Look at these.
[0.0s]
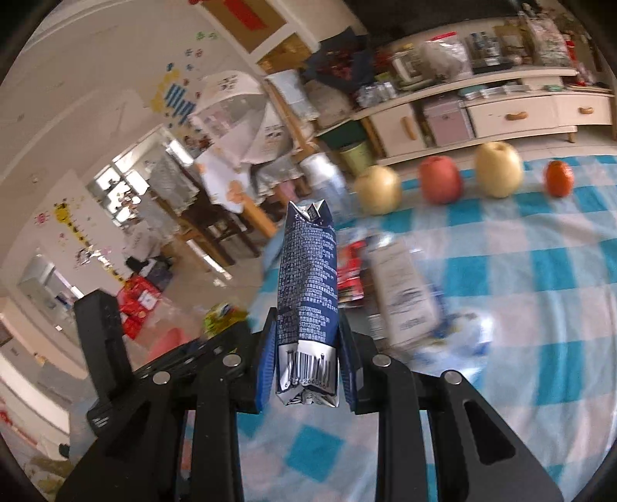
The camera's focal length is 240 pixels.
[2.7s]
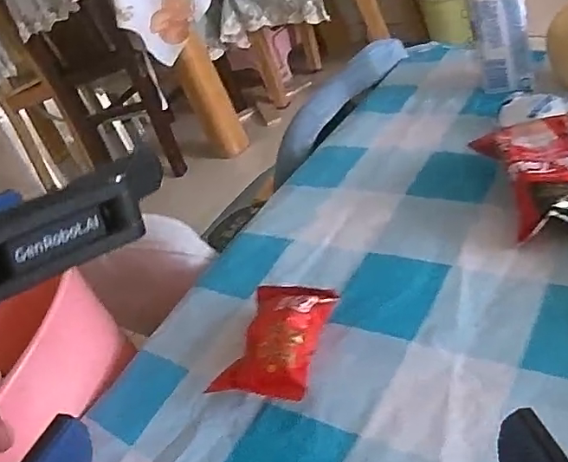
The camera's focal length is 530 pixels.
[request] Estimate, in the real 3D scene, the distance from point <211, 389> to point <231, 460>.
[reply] ~3.7 cm
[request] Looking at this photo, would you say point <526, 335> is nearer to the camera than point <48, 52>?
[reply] yes
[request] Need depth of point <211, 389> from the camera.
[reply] ~25.4 cm
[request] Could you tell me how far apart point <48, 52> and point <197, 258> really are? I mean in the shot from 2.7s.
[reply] ~140.7 cm
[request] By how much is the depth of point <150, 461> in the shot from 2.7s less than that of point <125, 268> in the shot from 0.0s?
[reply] 231.9 cm
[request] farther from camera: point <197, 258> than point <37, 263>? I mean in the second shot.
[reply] yes
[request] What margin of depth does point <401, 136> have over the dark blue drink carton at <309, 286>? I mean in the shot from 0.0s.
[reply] ~102.6 cm
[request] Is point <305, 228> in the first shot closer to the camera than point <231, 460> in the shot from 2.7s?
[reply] yes
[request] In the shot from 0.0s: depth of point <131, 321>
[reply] ~227.1 cm
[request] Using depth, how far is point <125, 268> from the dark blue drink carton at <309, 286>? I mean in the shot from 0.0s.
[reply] ~357.1 cm
